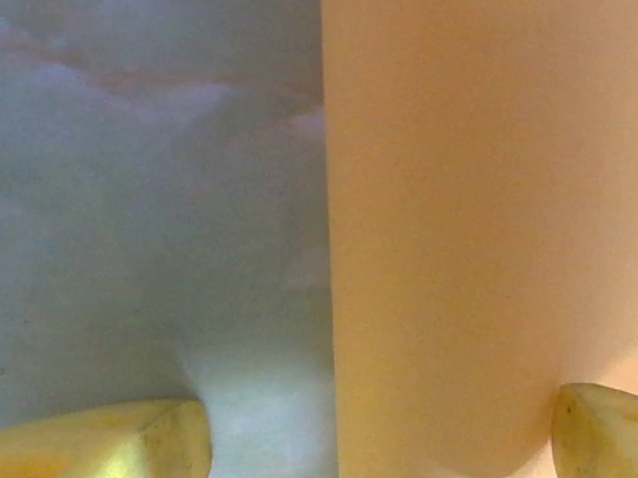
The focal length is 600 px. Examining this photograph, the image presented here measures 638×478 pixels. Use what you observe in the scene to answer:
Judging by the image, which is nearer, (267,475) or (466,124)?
(466,124)

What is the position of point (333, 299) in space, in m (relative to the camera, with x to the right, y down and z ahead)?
(0.002, 0.009, 0.089)

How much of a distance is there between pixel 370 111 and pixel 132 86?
1.14 inches

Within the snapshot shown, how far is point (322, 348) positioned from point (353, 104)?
38 mm

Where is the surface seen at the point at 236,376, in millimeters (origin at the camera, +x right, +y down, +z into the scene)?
(-12, 20, 92)

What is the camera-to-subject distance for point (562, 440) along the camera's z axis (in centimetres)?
9.2

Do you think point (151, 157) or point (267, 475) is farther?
point (267, 475)

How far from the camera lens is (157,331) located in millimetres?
86

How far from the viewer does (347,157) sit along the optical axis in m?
0.079

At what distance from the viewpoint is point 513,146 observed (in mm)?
81

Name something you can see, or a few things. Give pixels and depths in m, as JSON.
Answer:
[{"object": "paper", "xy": [563, 127], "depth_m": 0.082}]

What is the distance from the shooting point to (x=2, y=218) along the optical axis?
0.075 meters

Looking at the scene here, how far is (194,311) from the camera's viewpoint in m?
0.086

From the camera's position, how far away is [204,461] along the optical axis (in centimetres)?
10.0

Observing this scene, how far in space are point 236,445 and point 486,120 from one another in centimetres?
6.3

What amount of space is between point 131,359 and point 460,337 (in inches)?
1.91

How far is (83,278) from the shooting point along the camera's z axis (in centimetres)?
8.0
